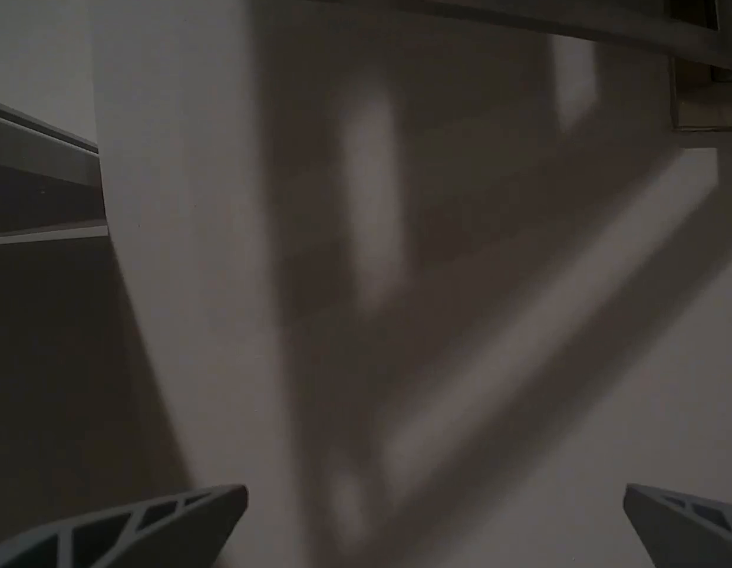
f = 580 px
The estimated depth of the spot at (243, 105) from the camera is 27 centimetres.
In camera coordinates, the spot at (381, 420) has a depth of 28 centimetres.
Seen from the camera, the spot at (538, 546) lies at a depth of 29 centimetres.
